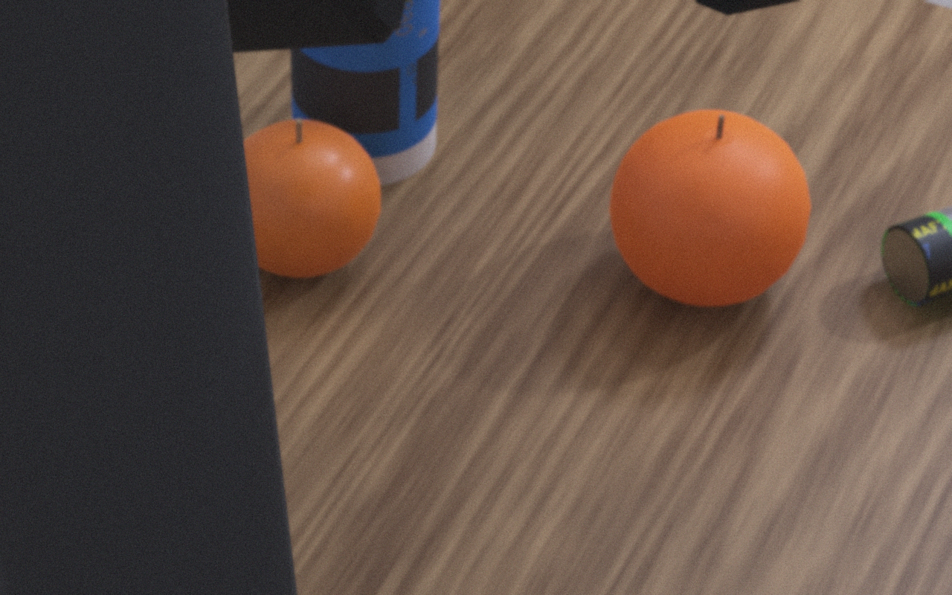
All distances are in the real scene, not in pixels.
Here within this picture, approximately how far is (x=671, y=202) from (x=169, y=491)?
1.413ft

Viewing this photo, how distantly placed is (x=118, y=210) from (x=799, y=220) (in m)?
0.49

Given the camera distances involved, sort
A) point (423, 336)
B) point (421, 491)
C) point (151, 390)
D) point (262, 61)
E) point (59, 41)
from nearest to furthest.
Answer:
point (59, 41) → point (151, 390) → point (421, 491) → point (423, 336) → point (262, 61)

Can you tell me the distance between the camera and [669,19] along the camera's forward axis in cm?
106.0

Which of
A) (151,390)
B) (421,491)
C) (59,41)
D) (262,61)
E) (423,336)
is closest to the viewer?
(59,41)

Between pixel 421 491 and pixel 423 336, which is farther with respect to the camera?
pixel 423 336

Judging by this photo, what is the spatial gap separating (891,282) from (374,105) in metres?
0.22

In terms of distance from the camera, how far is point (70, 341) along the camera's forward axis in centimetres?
45.6

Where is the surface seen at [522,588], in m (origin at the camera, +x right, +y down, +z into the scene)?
(0.016, 0.100, 0.817)

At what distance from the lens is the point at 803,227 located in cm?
89.7

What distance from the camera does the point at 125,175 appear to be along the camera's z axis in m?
0.44

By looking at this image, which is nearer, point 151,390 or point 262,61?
point 151,390

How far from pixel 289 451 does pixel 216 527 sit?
374 mm

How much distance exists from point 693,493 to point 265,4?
11.21 inches

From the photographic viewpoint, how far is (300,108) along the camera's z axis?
959 mm

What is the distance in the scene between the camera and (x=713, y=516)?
84.4 cm

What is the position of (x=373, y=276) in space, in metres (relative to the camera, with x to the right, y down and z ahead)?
(-0.040, -0.008, 0.930)

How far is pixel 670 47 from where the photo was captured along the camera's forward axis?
1045 millimetres

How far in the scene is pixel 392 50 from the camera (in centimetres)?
92.5

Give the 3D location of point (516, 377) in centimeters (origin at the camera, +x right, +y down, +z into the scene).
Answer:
(1.5, 3.0, 89.2)

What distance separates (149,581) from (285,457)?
0.37 m

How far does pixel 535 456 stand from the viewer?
863 millimetres

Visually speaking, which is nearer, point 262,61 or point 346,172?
point 346,172
